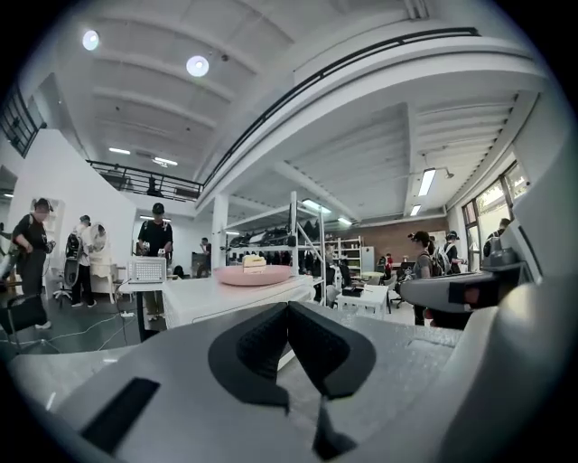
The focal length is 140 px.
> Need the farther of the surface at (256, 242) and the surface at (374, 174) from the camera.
The surface at (374, 174)
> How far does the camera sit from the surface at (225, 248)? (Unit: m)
About 2.26 m
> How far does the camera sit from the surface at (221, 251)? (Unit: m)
About 2.51 m
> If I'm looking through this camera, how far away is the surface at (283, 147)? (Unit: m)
About 1.47 m
